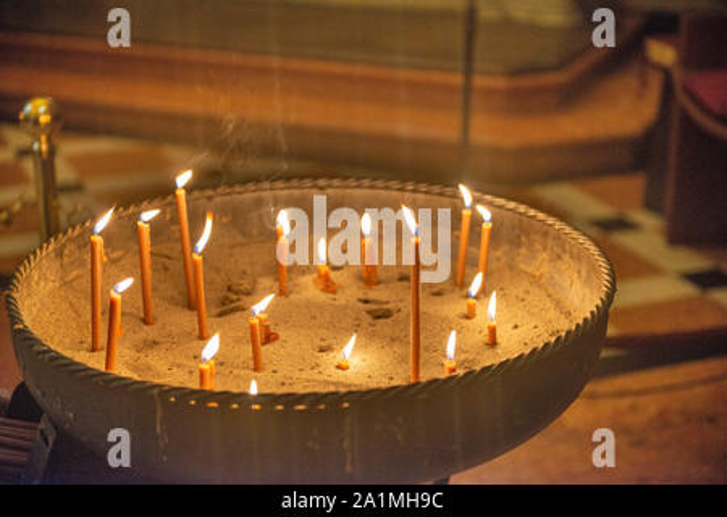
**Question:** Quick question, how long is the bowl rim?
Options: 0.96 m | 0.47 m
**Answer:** 0.47 m

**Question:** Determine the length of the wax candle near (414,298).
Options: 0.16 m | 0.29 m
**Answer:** 0.16 m

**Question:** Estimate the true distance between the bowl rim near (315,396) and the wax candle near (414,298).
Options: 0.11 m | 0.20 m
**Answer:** 0.20 m

